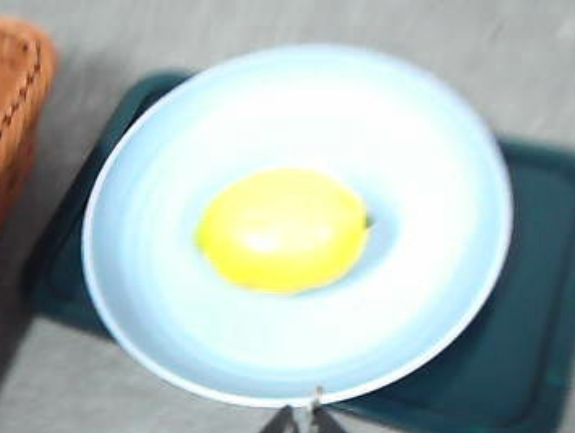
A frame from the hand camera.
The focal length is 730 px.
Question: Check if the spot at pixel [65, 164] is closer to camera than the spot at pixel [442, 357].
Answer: no

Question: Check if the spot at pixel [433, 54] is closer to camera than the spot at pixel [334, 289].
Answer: no

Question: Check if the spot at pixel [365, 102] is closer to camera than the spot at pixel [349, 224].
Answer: no

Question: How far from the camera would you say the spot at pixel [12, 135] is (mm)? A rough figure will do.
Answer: 347 millimeters

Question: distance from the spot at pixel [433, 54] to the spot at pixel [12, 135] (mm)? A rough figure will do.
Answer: 238 millimeters

